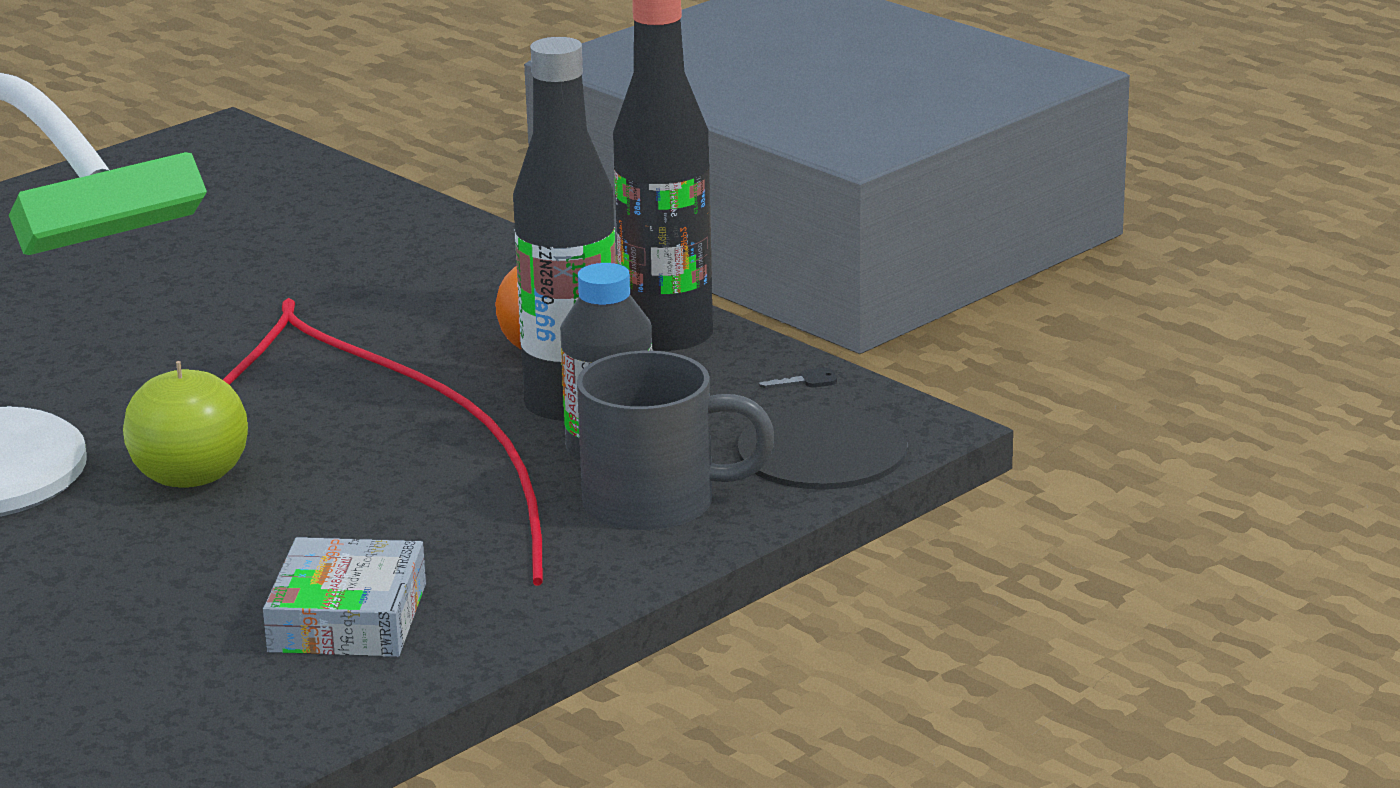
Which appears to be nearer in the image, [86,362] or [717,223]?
[86,362]

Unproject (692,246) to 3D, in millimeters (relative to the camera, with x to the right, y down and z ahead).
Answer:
(-5, -93, 1877)

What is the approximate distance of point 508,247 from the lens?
205.6cm

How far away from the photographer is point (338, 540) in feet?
5.353

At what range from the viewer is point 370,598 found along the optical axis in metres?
1.574

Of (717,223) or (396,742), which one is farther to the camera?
(717,223)

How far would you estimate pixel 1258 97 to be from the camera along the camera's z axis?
4.029 metres

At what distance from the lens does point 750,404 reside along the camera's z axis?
1687mm

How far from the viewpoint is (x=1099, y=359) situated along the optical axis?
331.4 cm

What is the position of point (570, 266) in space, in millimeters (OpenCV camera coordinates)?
(-77, -76, 1771)

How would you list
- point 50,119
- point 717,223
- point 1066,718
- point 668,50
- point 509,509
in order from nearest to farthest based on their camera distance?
1. point 50,119
2. point 509,509
3. point 668,50
4. point 1066,718
5. point 717,223

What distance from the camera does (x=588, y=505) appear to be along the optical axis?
1.708 metres

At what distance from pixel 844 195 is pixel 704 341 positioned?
4.510 feet

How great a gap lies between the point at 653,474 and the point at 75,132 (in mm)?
389

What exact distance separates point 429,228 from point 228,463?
0.398 m

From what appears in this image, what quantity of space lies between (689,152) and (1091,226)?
1784 mm

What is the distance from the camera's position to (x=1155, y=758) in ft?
8.527
